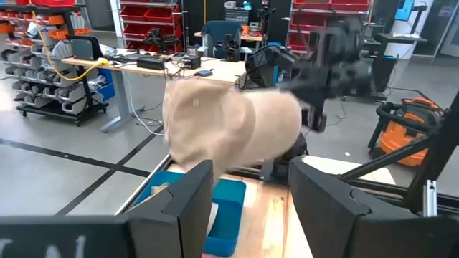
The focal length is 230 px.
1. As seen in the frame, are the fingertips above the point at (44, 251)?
yes
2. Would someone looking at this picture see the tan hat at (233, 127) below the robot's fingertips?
no
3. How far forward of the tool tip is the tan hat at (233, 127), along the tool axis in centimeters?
18.4 centimeters
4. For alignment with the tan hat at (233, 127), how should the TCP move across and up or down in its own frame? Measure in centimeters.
left by 0.8 centimeters, down by 4.2 centimeters
